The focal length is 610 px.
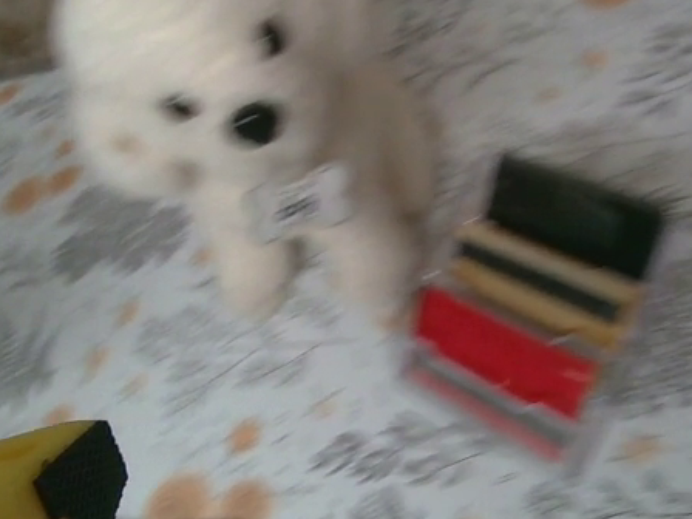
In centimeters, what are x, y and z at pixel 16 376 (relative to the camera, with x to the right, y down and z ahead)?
(-22.5, 7.9, 44.3)

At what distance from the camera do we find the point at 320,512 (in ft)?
1.046

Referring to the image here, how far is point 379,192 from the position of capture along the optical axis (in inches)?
12.78

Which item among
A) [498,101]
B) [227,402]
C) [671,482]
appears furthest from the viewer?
[498,101]

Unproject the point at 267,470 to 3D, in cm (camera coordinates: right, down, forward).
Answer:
(-4.1, 11.3, 34.0)

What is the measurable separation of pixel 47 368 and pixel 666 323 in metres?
0.393

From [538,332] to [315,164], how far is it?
0.128 m

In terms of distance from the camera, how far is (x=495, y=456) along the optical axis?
0.974 feet

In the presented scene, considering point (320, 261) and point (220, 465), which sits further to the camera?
point (320, 261)

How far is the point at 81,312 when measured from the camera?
44.8 centimetres

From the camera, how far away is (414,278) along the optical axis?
1.105ft

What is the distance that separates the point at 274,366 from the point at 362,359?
56 millimetres

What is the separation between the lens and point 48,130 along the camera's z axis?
0.573 m

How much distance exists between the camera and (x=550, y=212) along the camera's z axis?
0.914 feet

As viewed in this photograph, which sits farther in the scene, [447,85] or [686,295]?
[447,85]

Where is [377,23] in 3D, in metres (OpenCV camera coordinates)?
(0.015, -0.114, 0.285)

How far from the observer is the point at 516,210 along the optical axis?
0.289 meters

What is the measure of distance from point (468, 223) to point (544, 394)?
0.289 ft

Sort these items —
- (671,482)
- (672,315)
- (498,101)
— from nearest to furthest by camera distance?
(671,482) < (672,315) < (498,101)

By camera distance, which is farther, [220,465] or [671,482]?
[220,465]

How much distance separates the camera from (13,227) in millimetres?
523

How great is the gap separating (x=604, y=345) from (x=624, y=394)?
45 mm

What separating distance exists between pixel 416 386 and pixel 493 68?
8.98 inches
